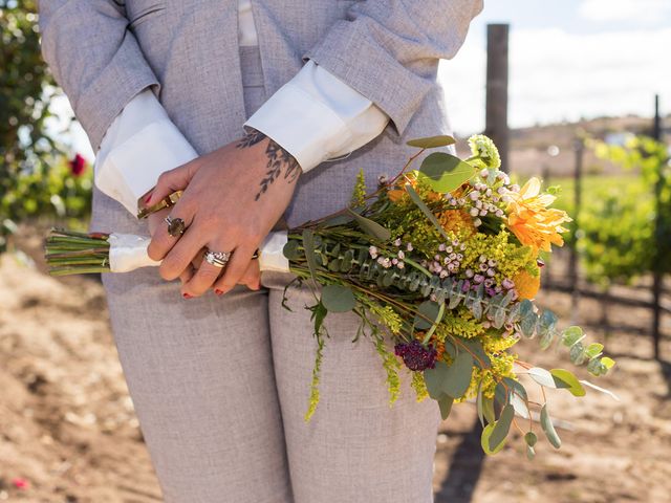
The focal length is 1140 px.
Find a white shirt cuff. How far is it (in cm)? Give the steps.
Position in the image: (318, 117)
Edge pixels: (253, 114), (388, 121)
Size in pixels = sqrt((388 - 253)^2 + (121 - 114)^2) = 135 px
Real size: about 12.0 cm
Distance = focal length * real size / size in pixels = 1140 * 12.0 / 135 = 101.3 cm
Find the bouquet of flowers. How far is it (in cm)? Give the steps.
Position in the image: (419, 282)
Edge pixels: (55, 232), (612, 362)
Size in pixels = sqrt((612 - 55)^2 + (362 - 232)^2) = 572 px
Real size: about 50.3 cm
Distance = focal length * real size / size in pixels = 1140 * 50.3 / 572 = 100.2 cm
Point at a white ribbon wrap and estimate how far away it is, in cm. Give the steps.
Position in the image: (138, 258)
Edge pixels: (109, 254), (283, 254)
Size in pixels = 283 - 109 = 174 px
Real size: about 15.7 cm
Distance = focal length * real size / size in pixels = 1140 * 15.7 / 174 = 102.9 cm
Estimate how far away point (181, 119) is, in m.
1.08
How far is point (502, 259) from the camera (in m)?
0.99
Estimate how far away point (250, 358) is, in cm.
107.8
